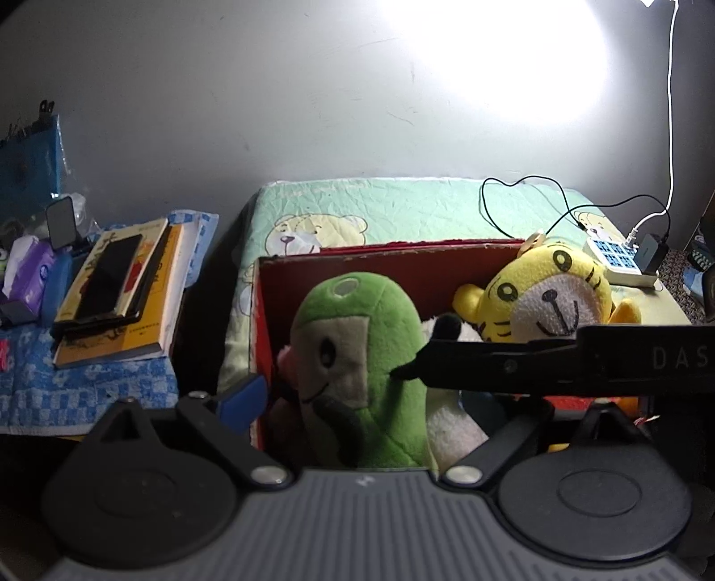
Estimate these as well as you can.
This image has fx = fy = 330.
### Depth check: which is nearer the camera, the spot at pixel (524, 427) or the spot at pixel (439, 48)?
the spot at pixel (524, 427)

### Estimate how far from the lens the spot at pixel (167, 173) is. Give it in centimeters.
51.9 cm

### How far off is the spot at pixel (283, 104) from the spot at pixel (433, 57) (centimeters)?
27.5 cm

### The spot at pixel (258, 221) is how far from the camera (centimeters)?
49.4 cm

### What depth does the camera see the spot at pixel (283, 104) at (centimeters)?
48.9 cm

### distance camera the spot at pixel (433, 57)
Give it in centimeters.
46.6 cm

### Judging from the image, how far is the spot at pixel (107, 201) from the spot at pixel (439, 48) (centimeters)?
71.0 cm

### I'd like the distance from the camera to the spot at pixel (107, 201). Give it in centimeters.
51.1 cm

